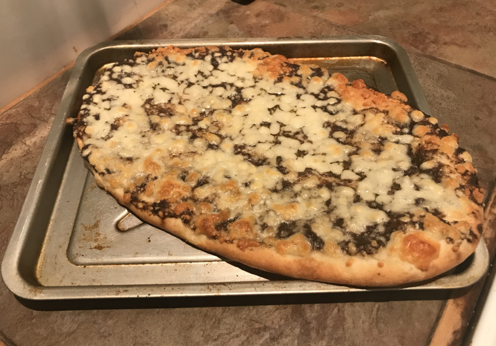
(1) In this image, is the browned cheese spot near (419, 250) narrower than 1.6 cm?
Solution: No.
(2) Whats the length of the flatbread
Answer in centimetres.
Solution: ~36.6 cm.
(3) From this vantage point, how far off is the pizza crust near (306, 243) in centimetres?
Solution: ~34.7 cm.
